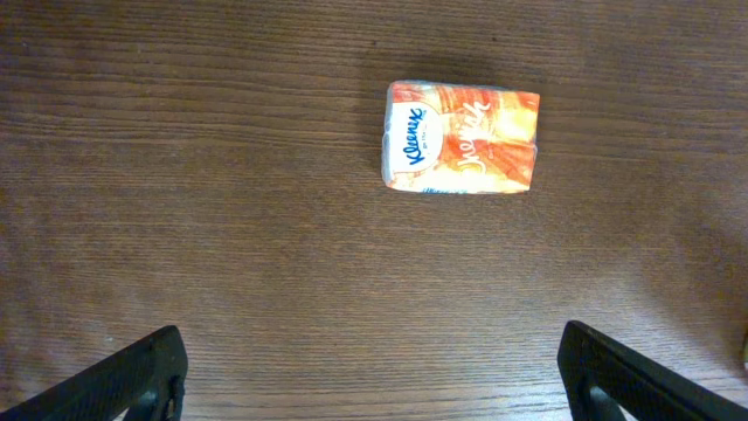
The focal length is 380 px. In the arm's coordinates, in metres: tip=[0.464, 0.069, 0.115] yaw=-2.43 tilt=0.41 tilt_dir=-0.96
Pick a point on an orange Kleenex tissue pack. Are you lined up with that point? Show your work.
Orange Kleenex tissue pack: pixel (458, 144)
Where the gripper would land: (364, 259)
Gap right in the image ~ 0.046 m
Gap up in the image ~ 0.062 m
Image right, in the arm's axes = (cos(yaw), sin(yaw)) = (cos(-2.43), sin(-2.43)) = (-0.757, -0.653)
Image up, in the arm's axes = (-sin(yaw), cos(yaw)) = (0.653, -0.757)
Move = gap right * image right + gap up * image up = 0.046 * (-0.757, -0.653) + 0.062 * (0.653, -0.757) = (0.006, -0.077) m
New position = tip + move = (0.464, 0.069) + (0.006, -0.077) = (0.470, -0.008) m
Distance to move = sqrt(0.006**2 + (-0.077)**2) = 0.077 m
Lined up (within 0.02 m)? 0.077 >= 0.02, so no
